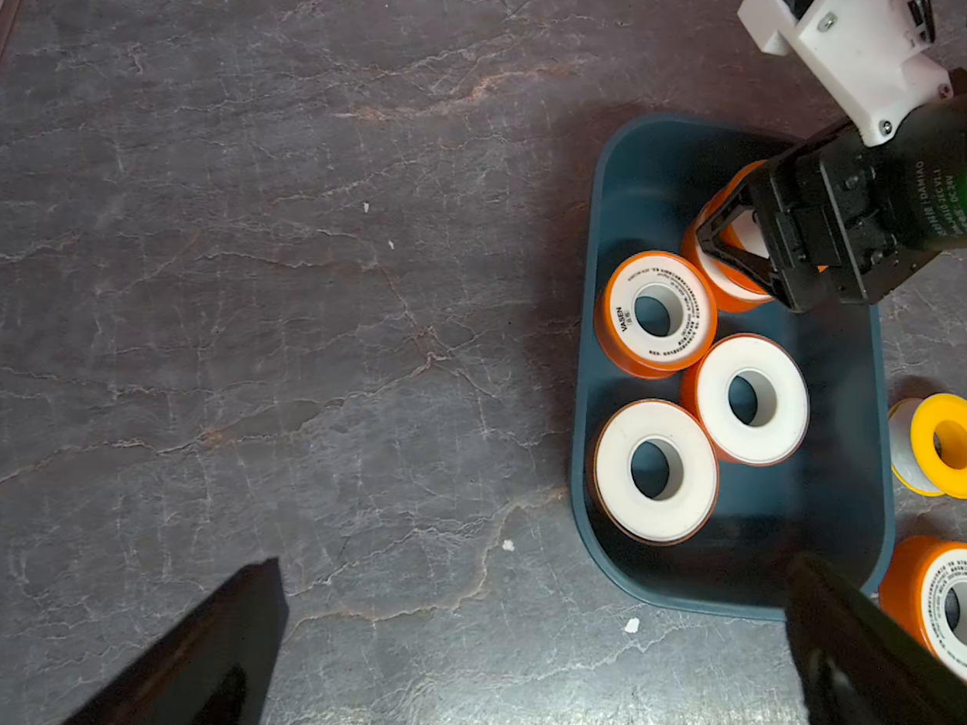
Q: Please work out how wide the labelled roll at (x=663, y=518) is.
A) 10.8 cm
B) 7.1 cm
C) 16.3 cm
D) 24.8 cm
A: B) 7.1 cm
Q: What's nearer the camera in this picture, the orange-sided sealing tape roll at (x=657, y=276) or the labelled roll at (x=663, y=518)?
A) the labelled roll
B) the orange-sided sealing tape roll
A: A) the labelled roll
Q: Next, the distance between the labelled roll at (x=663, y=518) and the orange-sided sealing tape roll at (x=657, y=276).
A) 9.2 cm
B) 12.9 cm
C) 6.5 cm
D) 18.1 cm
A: B) 12.9 cm
